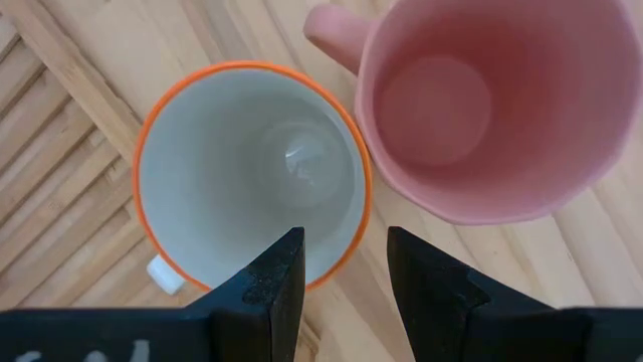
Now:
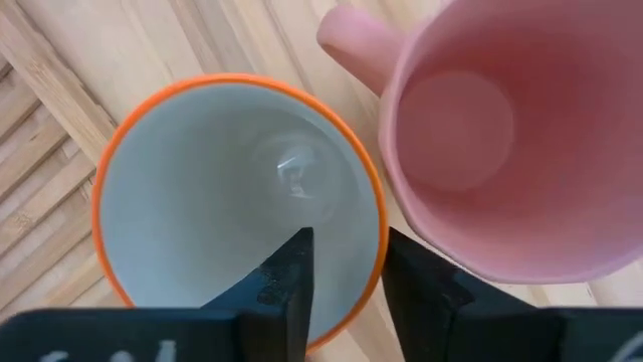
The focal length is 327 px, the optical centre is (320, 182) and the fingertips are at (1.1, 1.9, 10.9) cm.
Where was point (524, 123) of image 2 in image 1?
[499, 98]
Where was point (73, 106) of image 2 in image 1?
[100, 100]
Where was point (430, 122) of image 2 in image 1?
[414, 102]
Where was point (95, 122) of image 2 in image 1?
[119, 113]
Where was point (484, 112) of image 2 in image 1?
[464, 91]
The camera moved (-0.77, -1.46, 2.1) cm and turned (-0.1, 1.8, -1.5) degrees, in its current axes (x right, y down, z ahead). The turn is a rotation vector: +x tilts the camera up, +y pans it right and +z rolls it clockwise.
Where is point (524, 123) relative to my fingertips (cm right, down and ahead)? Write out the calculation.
Match in image 1: (499, 98)
Lens distortion: small
Without the rotation = (499, 98) rotated by (0.1, -1.8, 1.5) degrees = (488, 103)
Shift in x = 488 - 524 = -36 px
Pixels from centre = 488 - 320 = 168 px
Depth = (focal length · move right - pixels from centre · move ahead) / shift = (327 · (-0.77) - 168 · 2.1) / (-36) = (-251.79 - 352.8) / (-36) = -604.59 / (-36) = 16.8 cm
Right of the camera ≈ 10.7 cm
Down from the camera ≈ -3.1 cm
Offset = (right, down, depth) - fingertips = (10.7, -3.1, 16.8) - (1.1, 1.9, 10.9) = (9.6, -5.0, 5.9) cm
Would closing now pinch that exact spot? no
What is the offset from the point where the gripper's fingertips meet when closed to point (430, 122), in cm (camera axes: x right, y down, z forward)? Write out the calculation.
Match in image 1: (414, 102)
Lens distortion: small
Without the rotation = (414, 102) rotated by (0.1, -1.8, 1.5) degrees = (405, 104)
Shift in x = 405 - 430 = -25 px
Pixels from centre = 405 - 320 = 85 px
Depth = (focal length · move right - pixels from centre · move ahead) / shift = (327 · (-0.77) - 85 · 2.1) / (-25) = (-251.79 - 178.5) / (-25) = -430.29 / (-25) = 17.2 cm
Right of the camera = (x - centre x) · depth / focal length = (430 - 320) · 17.2 / 327 = 5.8 cm
Down from the camera = (y - centre y) · depth / focal length = (122 - 182) · 17.2 / 327 = -3.2 cm
Offset = (right, down, depth) - fingertips = (5.8, -3.2, 17.2) - (1.1, 1.9, 10.9) = (4.7, -5.1, 6.3) cm
Would closing now pinch that exact spot? no
